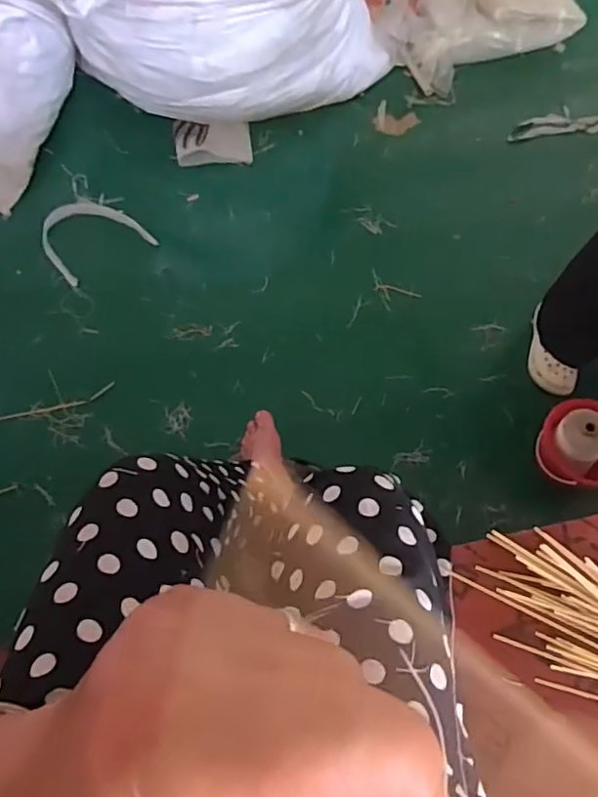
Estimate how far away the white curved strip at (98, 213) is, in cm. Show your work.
Opposite edges: (50, 262), (134, 219)
Real size ≈ 25.3 cm
Size in the image = √((134 − 50)² + (262 − 219)²) = 94 px
Focal length ≈ 590 px
Depth = focal length × real size ÷ size in the image = 590 × 25.3 ÷ 94 = 158.8 cm
